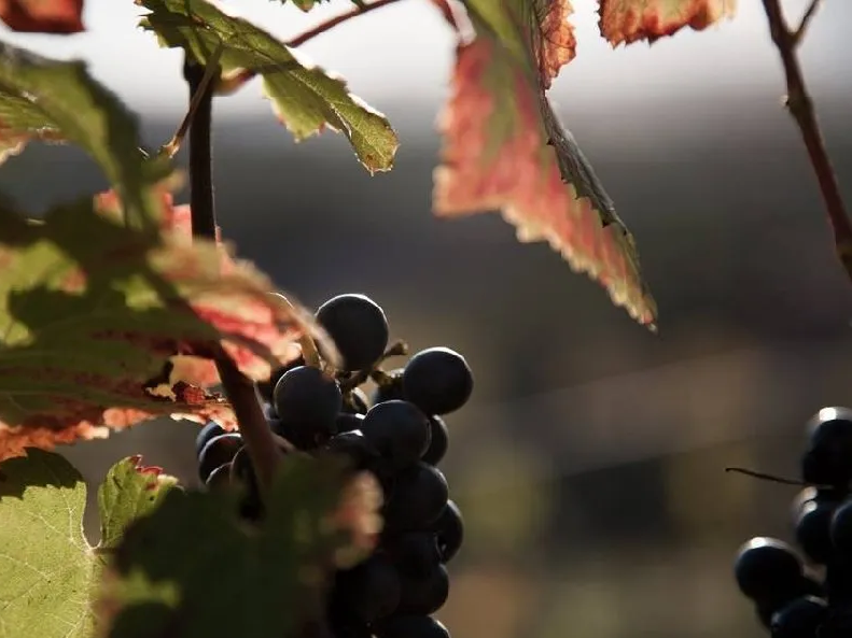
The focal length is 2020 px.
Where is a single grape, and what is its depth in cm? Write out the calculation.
Pixel: (354, 328)
Edge pixels: (336, 296), (374, 363)
Apparent span = √((374 - 336)² + (363 - 296)²) = 77 px
Actual span ≈ 1.7 cm
Depth = focal length × actual span / apparent span = 2020 × 1.7 / 77 = 44.6 cm
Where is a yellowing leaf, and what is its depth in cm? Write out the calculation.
Pixel: (531, 149)
Edge pixels: (470, 6), (651, 326)
Apparent span = √((651 - 470)² + (326 - 6)²) = 368 px
Actual span ≈ 6.5 cm
Depth = focal length × actual span / apparent span = 2020 × 6.5 / 368 = 35.7 cm
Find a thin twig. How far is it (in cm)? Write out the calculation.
Pixel: (208, 228)
Edge pixels: (189, 57), (263, 493)
Apparent span = √((263 - 189)² + (493 - 57)²) = 442 px
Actual span ≈ 8.0 cm
Depth = focal length × actual span / apparent span = 2020 × 8.0 / 442 = 36.6 cm
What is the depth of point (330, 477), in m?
0.308
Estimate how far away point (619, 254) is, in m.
0.380
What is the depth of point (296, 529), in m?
0.307
